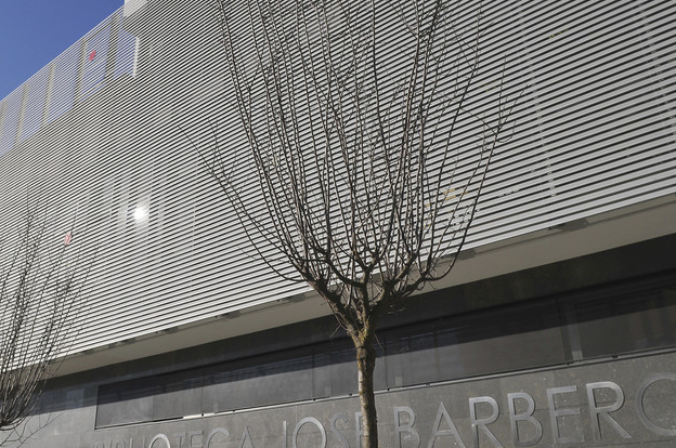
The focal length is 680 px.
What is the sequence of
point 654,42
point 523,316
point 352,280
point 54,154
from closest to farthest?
point 352,280 → point 654,42 → point 523,316 → point 54,154

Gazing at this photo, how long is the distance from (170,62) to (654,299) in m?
10.5

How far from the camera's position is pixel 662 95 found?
25.6 ft

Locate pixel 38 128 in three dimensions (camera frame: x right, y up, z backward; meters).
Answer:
(-8.20, 2.62, -18.23)

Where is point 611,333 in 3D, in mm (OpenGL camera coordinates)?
(3381, -1357, -8720)

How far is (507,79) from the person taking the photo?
9.05m

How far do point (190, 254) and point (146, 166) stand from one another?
2.75m

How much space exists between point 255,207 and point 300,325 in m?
2.34

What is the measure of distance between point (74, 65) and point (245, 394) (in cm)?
1072

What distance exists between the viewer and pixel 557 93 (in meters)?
8.56

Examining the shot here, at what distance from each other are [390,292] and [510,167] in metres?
4.05

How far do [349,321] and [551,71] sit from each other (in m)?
5.04

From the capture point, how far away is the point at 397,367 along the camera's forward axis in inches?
413

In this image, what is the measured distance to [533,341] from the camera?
30.5ft

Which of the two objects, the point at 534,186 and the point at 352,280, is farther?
the point at 534,186

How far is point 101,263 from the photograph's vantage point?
14247 millimetres

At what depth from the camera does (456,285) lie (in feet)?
33.8

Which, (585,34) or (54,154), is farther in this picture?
(54,154)

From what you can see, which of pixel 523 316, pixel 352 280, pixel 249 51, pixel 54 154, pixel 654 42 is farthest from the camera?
pixel 54 154

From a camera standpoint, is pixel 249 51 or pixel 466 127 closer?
pixel 466 127

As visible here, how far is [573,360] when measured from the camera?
29.1 ft

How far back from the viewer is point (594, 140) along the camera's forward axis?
816cm

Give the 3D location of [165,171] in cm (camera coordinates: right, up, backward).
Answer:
(-346, 105, -1349)
